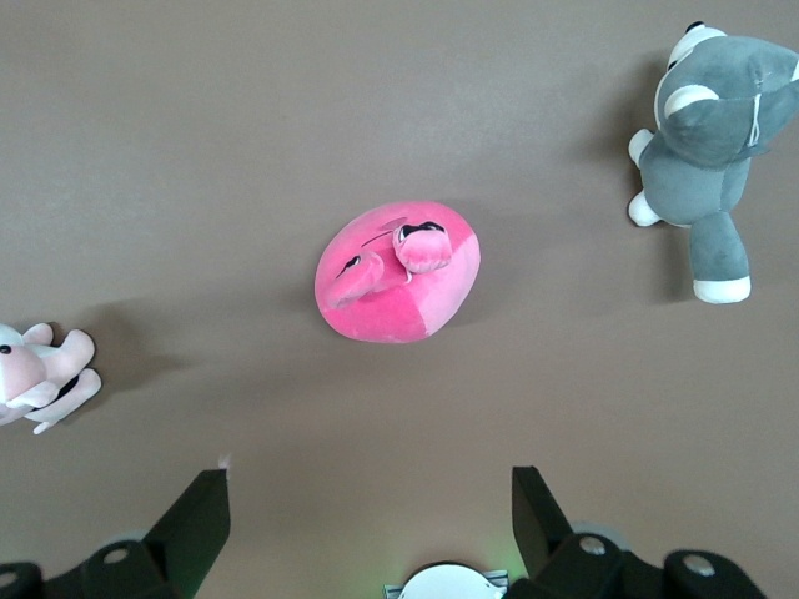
How far apart are the jaw tips and the pink toy located at (397,271)?

0.300 m

